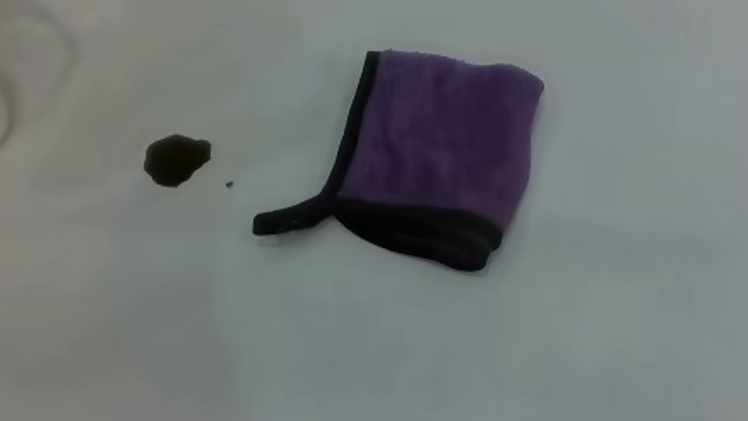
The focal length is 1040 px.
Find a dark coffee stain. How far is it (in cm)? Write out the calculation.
Location: (173, 158)
Opposite edges: (145, 154), (200, 166)
Apparent span = √((200 - 145)² + (166 - 154)²) = 56 px
Physical span ≈ 3.5 cm
Depth = focal length · physical span / apparent span = 1040 · 3.5 / 56 = 65.0 cm
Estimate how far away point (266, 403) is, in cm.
52.8
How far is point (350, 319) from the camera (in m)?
0.549
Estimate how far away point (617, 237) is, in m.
0.564
